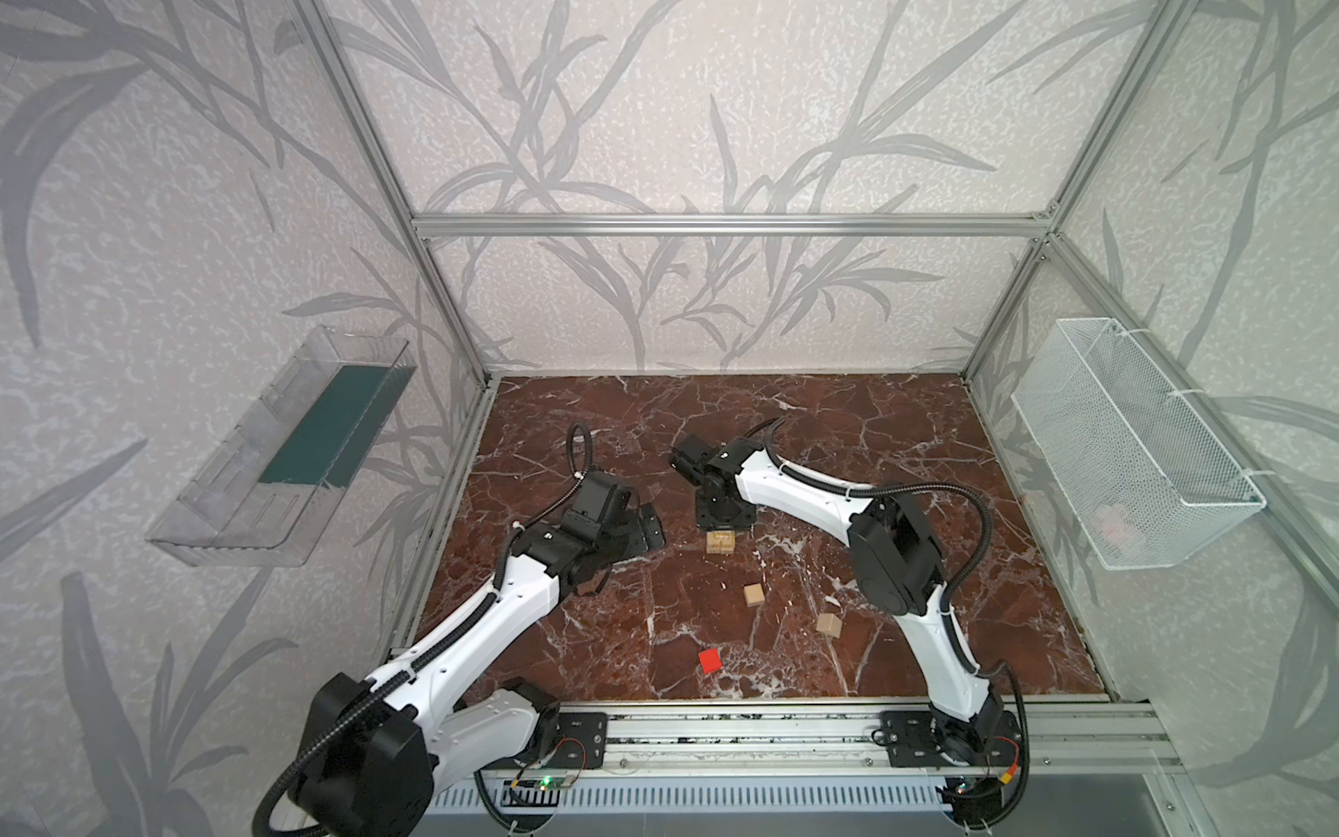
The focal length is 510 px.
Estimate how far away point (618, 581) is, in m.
0.91
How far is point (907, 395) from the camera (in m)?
1.21
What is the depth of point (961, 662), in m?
0.62
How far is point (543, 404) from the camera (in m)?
1.19
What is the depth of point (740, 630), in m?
0.86
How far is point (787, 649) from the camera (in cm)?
84.1
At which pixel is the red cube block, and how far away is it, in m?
(710, 661), 0.819 m
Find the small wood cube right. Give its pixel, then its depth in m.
(829, 623), 0.850 m
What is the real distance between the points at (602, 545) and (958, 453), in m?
0.82
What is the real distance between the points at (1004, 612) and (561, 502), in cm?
76.9
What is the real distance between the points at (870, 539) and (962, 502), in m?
0.60
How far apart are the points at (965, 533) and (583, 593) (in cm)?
72.7
